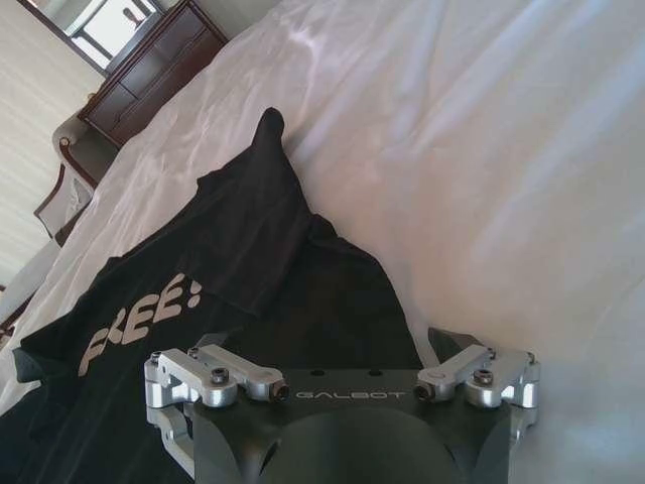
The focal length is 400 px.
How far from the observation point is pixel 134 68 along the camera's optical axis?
2.61 m

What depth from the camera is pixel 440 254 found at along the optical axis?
8.50 inches

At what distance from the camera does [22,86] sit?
9.520 feet

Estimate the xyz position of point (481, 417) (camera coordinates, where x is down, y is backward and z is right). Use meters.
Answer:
(0.048, -0.109, 0.046)

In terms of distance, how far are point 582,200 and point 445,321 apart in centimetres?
8.2

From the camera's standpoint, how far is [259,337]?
0.27 m

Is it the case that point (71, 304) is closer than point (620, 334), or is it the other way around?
point (620, 334)

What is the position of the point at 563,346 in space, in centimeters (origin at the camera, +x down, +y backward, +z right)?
(3.9, -15.0, 9.5)

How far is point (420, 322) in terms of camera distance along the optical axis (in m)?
0.20

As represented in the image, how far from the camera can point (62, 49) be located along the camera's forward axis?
282.8cm

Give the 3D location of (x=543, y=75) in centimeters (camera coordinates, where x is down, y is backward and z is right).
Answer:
(-10.4, -23.6, 13.7)

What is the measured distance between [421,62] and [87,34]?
10.852 ft

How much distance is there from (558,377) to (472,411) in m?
0.06

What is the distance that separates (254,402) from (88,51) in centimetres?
350.4

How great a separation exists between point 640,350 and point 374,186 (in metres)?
0.19

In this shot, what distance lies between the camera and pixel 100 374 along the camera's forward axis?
1.193 ft

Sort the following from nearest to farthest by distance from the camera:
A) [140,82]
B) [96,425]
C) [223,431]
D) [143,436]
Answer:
[223,431], [143,436], [96,425], [140,82]

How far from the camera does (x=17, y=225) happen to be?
3.43 meters

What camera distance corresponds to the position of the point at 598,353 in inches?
5.46

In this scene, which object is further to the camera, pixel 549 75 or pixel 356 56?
pixel 356 56

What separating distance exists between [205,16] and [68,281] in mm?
2416

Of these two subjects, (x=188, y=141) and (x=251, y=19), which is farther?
(x=251, y=19)

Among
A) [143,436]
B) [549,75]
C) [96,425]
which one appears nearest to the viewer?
[549,75]
